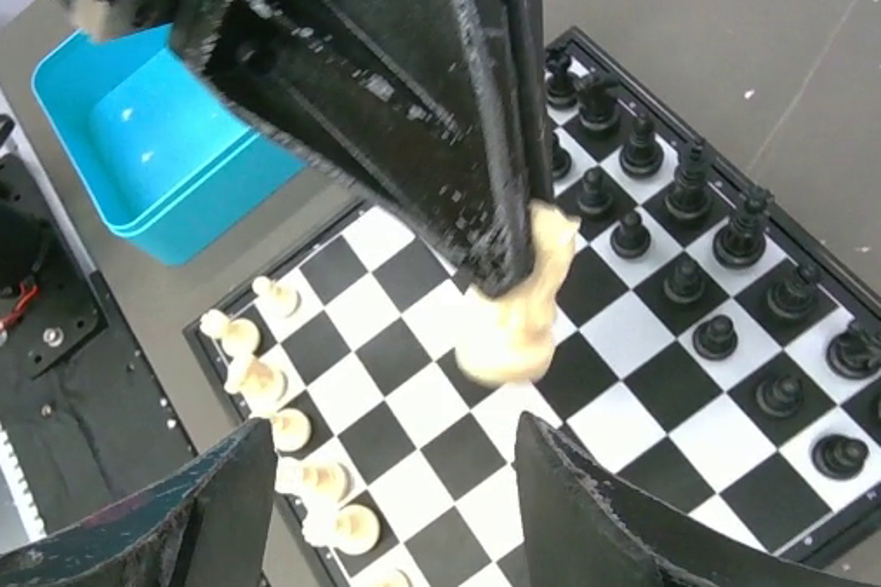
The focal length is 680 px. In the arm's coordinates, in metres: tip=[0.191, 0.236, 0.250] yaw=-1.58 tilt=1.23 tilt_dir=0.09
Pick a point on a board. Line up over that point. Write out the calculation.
Board: at (669, 419)
Going straight down, the gripper lands at: (517, 517)
Offset right in the image ≈ 0.079 m
Offset up in the image ≈ 0.045 m
Image right, in the arm's axes = (cos(yaw), sin(yaw)) = (cos(-1.58), sin(-1.58)) = (-0.009, -1.000)
Image up, in the arm's axes = (-sin(yaw), cos(yaw)) = (1.000, -0.009)
Move = offset right * image right + offset up * image up = 0.079 * (-0.009, -1.000) + 0.045 * (1.000, -0.009) = (0.044, -0.079) m
Goal = tip + move = (0.191, 0.236) + (0.044, -0.079) = (0.235, 0.157) m
Length of the move = sqrt(0.044^2 + (-0.079)^2) = 0.090 m
Lined up to begin with (within 0.02 m)? 0.090 >= 0.02, so no
